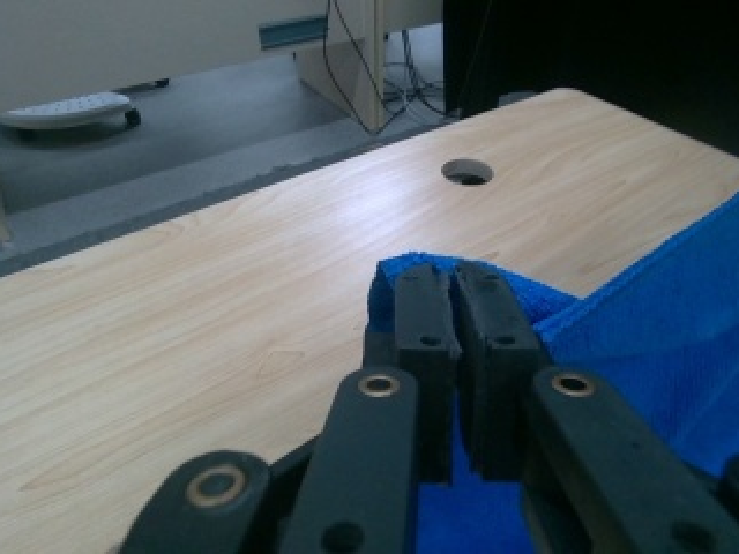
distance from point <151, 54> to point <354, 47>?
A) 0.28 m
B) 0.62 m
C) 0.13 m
B
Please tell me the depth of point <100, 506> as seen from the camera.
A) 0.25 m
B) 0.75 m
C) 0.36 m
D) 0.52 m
A
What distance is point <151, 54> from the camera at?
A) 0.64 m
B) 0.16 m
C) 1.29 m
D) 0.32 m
C
